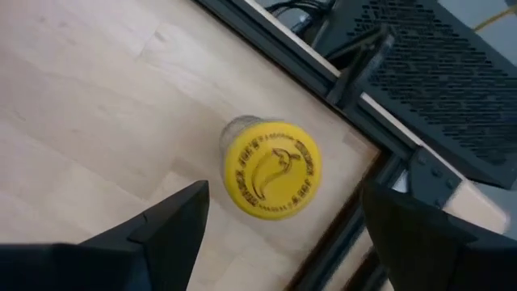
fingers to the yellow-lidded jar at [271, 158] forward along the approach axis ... 1.9cm
